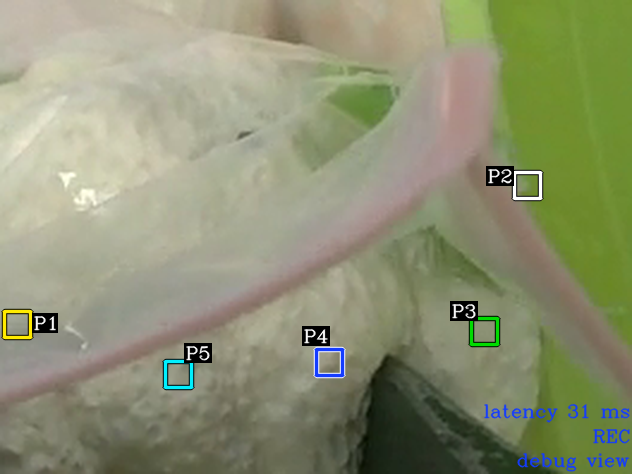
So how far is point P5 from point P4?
2.0 cm.

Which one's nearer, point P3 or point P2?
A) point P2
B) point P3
B

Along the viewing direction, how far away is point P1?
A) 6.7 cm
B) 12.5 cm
B

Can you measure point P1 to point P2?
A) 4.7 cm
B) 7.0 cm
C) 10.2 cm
C

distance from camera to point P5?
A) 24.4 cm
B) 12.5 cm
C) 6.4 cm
B

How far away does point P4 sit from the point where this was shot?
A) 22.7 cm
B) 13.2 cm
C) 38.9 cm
B

